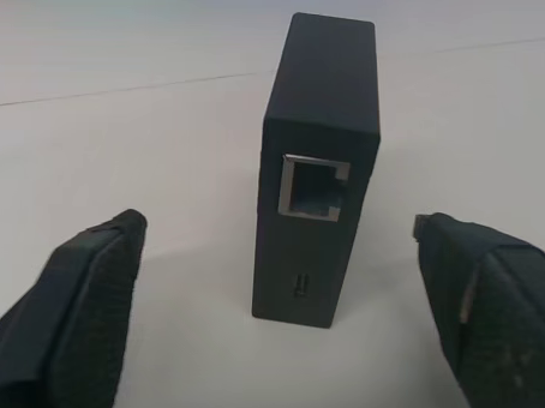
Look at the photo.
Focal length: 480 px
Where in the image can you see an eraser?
Not found.

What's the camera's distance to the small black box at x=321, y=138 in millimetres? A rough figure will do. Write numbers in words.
Eighty-five millimetres.

